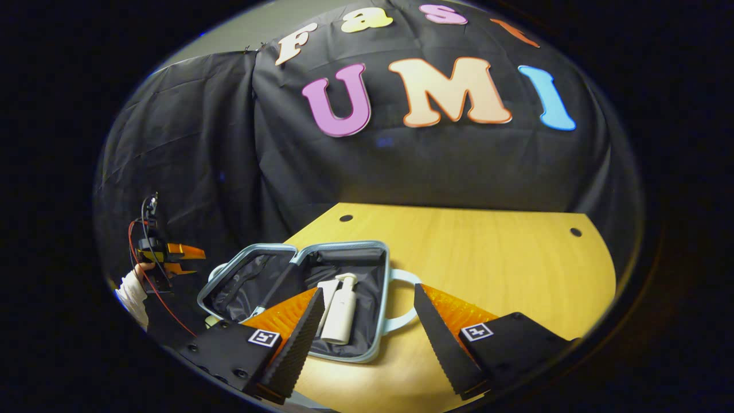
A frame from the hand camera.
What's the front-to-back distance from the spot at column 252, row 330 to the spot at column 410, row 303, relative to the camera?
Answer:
27.1 cm.
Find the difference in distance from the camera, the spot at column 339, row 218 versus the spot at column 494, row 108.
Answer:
36.9 cm.
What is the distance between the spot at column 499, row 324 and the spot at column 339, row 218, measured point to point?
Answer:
72.5 cm.
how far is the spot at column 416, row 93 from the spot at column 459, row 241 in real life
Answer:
55.9 cm.
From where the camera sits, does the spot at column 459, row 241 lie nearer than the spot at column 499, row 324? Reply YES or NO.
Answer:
NO.
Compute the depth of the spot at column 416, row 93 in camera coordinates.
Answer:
48.2 cm.
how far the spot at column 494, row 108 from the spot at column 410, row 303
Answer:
67.7 cm.
